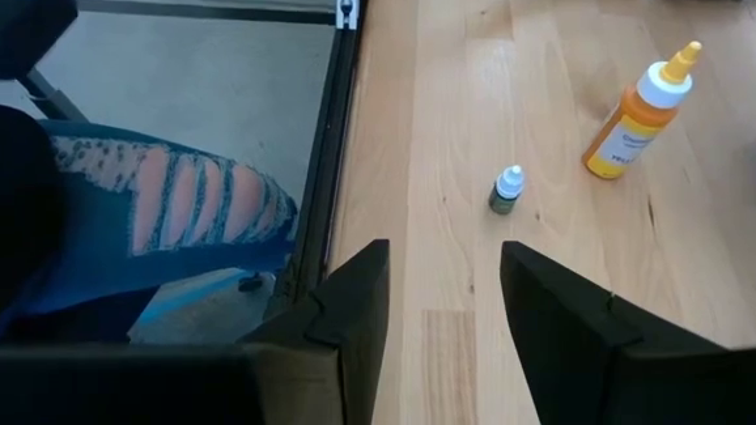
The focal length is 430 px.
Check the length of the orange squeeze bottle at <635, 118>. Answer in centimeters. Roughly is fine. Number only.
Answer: 12
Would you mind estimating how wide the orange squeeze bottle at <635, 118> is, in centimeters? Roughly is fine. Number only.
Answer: 3
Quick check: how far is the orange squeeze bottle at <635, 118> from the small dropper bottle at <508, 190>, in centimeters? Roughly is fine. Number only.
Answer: 9
